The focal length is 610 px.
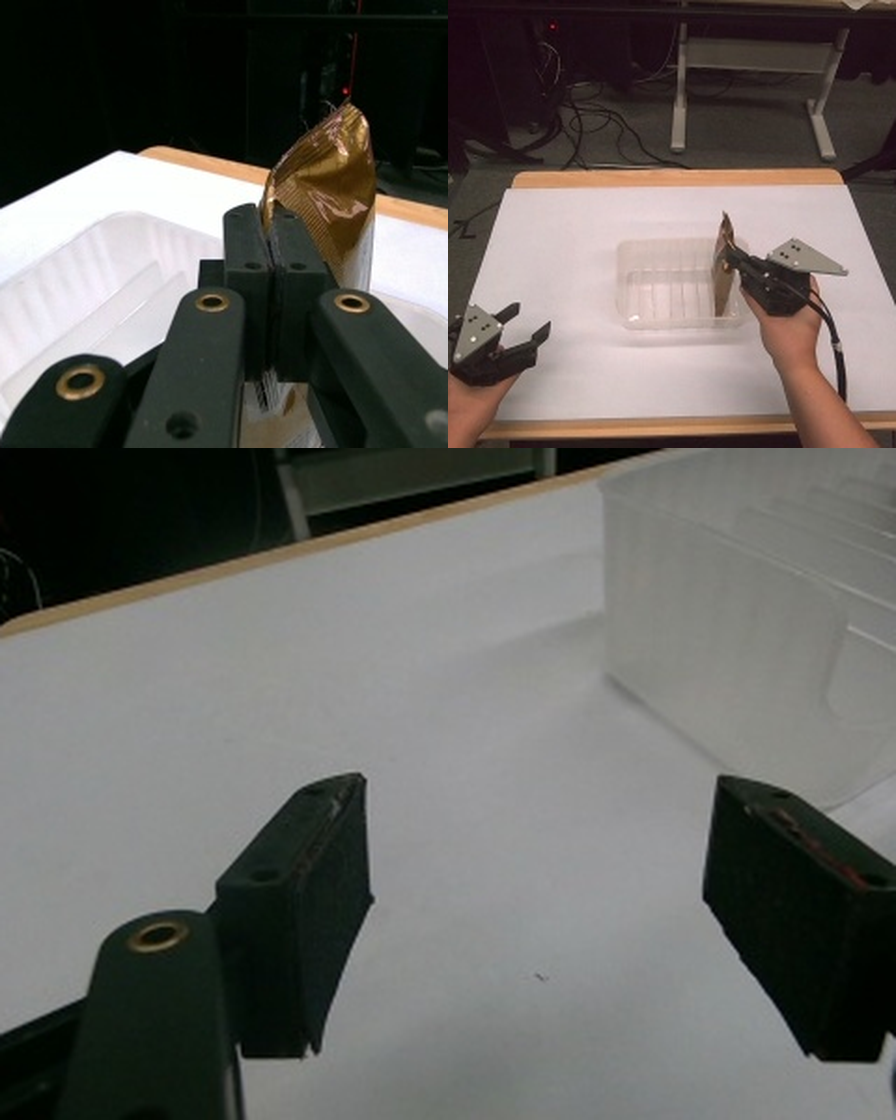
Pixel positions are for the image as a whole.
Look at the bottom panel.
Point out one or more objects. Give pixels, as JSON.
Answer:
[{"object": "clear ribbed plastic tray", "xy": [785, 659]}]

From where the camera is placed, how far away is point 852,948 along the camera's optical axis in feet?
0.223

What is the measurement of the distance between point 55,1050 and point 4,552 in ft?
5.924

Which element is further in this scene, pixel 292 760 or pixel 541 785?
pixel 292 760

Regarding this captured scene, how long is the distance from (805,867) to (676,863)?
0.146 meters

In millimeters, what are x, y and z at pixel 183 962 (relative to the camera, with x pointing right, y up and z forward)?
(-28, -19, 66)

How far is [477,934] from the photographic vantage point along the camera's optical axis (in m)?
0.204

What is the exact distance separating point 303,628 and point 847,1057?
1.111 ft

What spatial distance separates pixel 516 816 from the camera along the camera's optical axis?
0.240m

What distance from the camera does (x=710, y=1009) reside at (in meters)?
0.177

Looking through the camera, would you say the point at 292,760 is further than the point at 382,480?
No

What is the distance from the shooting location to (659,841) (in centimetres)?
22.4

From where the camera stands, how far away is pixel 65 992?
202 millimetres

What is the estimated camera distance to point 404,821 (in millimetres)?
243

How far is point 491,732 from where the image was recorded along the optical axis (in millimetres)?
277

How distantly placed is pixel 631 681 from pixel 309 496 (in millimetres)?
1553

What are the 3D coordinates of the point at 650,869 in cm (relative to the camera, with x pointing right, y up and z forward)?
(7.3, -3.1, 21.6)

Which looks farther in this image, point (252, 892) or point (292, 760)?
point (292, 760)
